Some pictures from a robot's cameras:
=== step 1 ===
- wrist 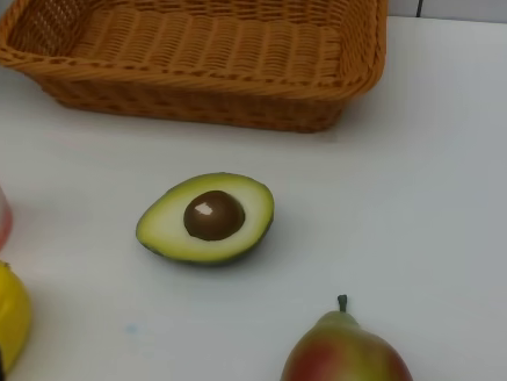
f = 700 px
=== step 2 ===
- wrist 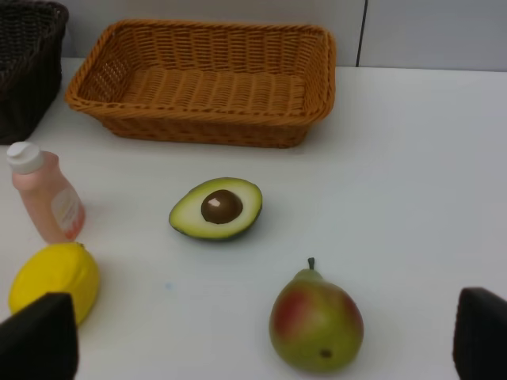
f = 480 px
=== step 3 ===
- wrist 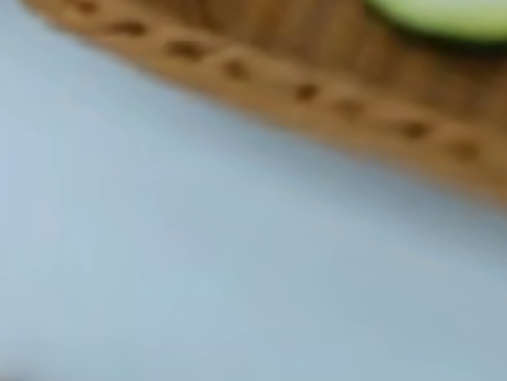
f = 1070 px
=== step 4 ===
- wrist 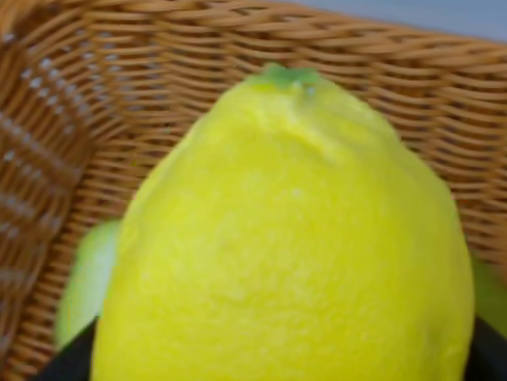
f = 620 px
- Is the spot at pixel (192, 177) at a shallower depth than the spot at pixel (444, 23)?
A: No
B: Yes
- B
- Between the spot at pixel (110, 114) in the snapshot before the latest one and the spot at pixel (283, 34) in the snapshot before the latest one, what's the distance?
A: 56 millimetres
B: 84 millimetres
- A
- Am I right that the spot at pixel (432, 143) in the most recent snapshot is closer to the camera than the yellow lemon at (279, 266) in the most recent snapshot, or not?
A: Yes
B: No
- B
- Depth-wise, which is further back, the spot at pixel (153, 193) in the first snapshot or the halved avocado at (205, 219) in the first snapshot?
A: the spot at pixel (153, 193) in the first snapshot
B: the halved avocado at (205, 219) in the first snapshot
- A
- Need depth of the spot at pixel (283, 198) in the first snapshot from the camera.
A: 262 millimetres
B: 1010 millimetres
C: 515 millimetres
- C
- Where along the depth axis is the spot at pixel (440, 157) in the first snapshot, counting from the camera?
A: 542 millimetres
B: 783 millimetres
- A
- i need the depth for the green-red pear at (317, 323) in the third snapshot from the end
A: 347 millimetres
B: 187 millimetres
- A
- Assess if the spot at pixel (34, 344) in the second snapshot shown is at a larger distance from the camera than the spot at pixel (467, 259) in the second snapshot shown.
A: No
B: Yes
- A
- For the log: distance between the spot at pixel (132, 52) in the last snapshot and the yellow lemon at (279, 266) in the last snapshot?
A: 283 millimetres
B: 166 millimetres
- B
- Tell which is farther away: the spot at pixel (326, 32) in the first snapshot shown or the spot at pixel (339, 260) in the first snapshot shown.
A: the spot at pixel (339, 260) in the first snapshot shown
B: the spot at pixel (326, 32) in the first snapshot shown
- B
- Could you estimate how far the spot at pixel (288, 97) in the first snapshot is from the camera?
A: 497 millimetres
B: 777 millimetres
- A
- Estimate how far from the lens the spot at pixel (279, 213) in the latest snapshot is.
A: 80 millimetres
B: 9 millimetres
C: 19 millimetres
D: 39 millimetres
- A
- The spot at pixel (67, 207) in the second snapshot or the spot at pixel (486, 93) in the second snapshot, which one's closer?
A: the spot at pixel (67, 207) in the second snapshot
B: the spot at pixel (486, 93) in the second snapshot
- A
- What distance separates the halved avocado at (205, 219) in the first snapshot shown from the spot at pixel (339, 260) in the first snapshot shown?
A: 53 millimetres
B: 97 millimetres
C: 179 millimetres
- B
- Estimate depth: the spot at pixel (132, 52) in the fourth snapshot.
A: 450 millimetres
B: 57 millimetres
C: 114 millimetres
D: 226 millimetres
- D
